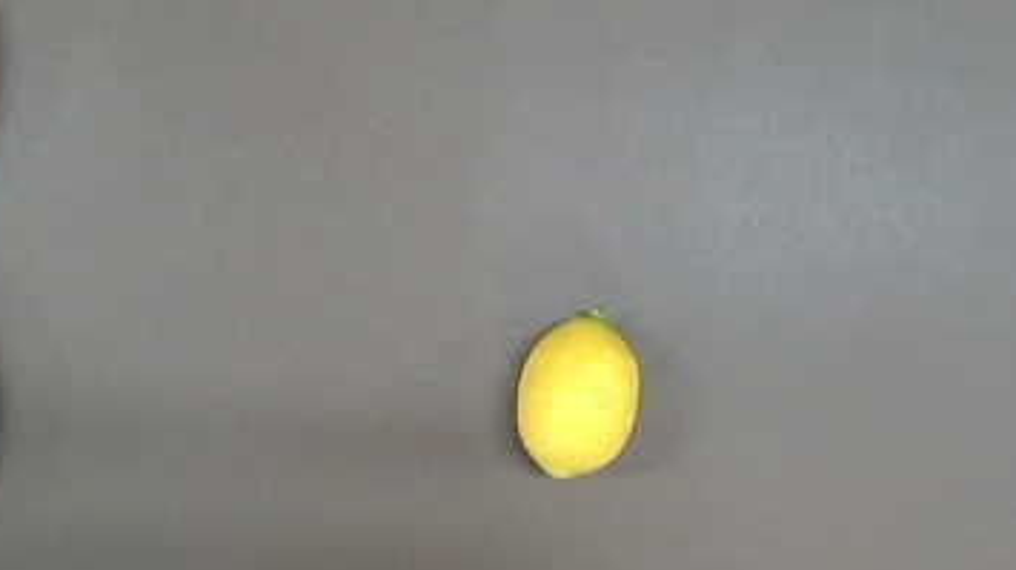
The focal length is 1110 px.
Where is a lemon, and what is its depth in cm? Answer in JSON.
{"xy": [576, 393], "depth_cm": 57.4}
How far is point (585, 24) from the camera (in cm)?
61.5
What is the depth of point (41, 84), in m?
0.617
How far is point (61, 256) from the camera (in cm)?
62.4
